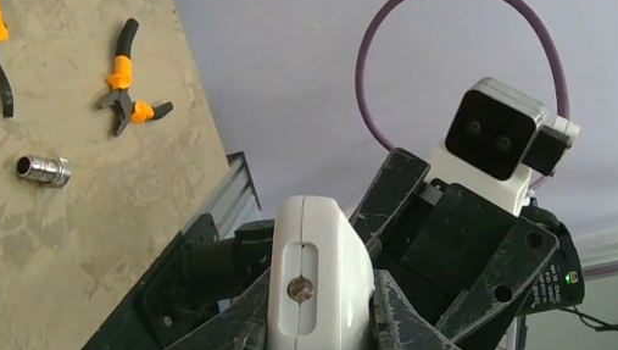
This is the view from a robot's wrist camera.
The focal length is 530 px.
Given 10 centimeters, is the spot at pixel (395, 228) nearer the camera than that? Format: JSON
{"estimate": false}
